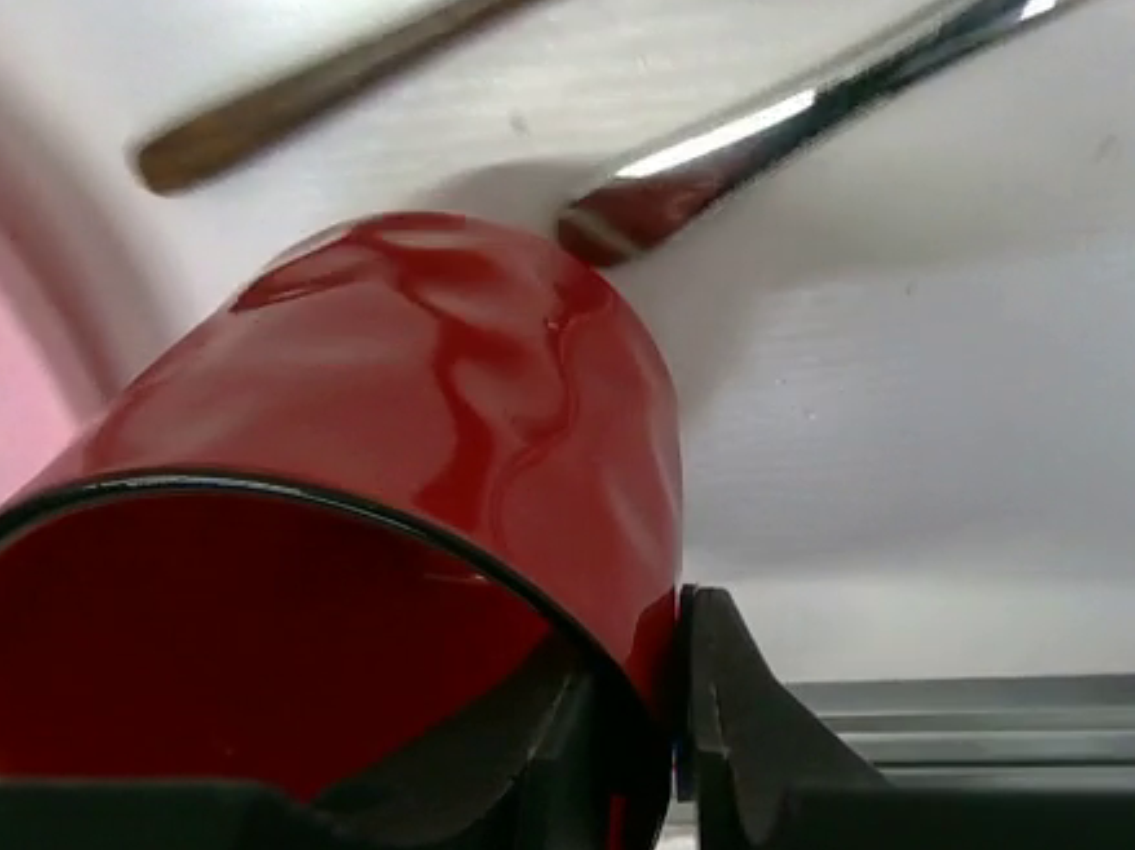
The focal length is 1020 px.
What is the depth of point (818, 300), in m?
0.19
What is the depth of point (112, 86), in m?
0.19
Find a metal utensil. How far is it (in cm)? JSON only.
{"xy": [652, 192], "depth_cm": 18.0}
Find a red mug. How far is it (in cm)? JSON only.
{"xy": [399, 468], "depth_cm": 10.6}
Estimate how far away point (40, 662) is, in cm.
13.1
